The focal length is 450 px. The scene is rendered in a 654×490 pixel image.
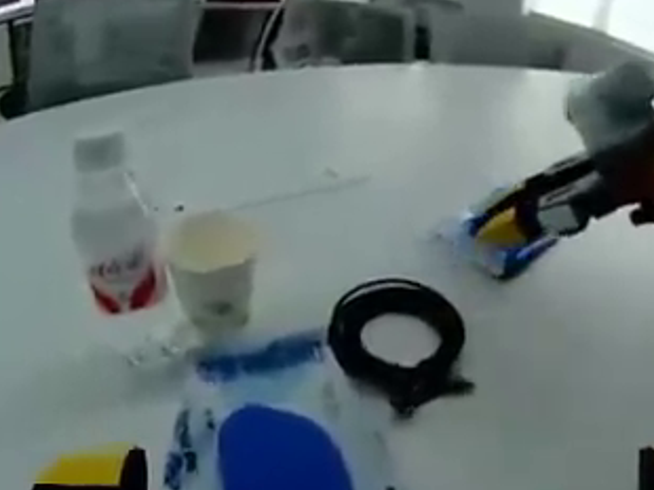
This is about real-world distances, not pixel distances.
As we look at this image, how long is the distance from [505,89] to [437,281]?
816 millimetres

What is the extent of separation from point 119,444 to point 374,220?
34.1 centimetres

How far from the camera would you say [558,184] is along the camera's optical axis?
0.348 m

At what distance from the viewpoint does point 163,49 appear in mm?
1031

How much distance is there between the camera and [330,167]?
59.7cm

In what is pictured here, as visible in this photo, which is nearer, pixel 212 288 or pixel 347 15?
pixel 212 288

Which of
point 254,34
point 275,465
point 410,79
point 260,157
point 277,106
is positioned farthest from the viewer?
point 254,34

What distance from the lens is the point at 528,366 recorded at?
0.318m

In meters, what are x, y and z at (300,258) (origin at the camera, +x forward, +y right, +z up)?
(0.432, -0.026, -0.013)

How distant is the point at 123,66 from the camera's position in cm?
101.6

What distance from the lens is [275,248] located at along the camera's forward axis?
447 mm

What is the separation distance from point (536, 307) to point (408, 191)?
0.762 ft

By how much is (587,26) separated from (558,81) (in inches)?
60.48

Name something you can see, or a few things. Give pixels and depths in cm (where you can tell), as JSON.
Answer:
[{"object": "coiled black cable", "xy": [401, 332]}, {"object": "red label", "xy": [114, 269], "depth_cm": 25.6}, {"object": "blue sponge", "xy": [281, 488], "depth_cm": 23.4}, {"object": "blue tissue pack", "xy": [515, 260], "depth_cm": 41.8}, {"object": "paper cup", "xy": [216, 273], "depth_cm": 29.1}]

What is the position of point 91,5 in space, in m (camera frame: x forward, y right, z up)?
(0.932, -0.645, 0.605)

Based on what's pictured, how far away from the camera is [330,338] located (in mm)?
329

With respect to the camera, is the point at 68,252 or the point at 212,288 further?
the point at 68,252

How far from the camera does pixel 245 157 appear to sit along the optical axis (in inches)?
24.43
